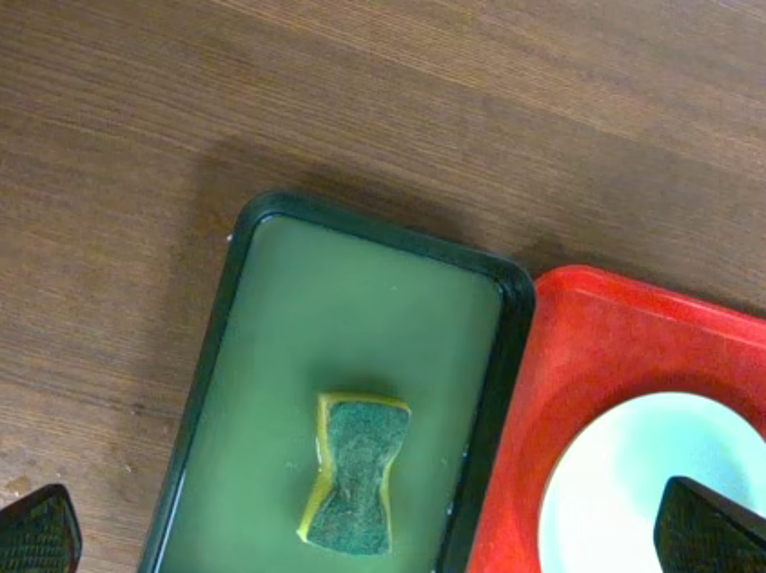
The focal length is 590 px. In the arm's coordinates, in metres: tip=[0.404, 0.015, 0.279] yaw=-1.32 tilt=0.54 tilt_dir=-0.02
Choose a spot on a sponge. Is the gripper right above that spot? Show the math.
Sponge: pixel (363, 421)
Going straight down, the gripper lands at: (299, 385)
Error right in the image ≈ 0.038 m
Error up in the image ≈ -0.020 m
Image right, in the arm's axes = (cos(yaw), sin(yaw)) = (cos(-1.32), sin(-1.32)) = (0.248, -0.969)
Image up, in the arm's axes = (-sin(yaw), cos(yaw)) = (0.969, 0.248)
Move = error right · image right + error up · image up = 0.038 · (0.248, -0.969) + (-0.020) · (0.969, 0.248) = (-0.010, -0.042) m
Goal = tip + move = (0.404, 0.015) + (-0.010, -0.042) = (0.394, -0.027) m
Distance to move = √((-0.010)² + (-0.042)²) = 0.043 m
Lined up (within 0.02 m)? 0.043 ≥ 0.02, so no
